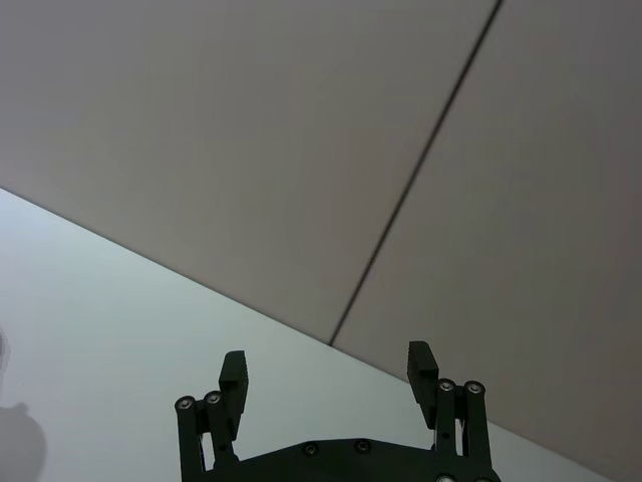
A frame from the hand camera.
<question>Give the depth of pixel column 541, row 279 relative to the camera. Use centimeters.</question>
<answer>36.4</answer>
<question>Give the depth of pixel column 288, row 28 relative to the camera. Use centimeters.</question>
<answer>33.9</answer>
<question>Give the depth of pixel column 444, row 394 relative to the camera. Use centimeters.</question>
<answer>13.5</answer>
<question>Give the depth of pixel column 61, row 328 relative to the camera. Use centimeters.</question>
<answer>39.9</answer>
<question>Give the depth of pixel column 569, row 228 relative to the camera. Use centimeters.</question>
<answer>33.6</answer>
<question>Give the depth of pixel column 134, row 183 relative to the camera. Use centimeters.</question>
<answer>46.4</answer>
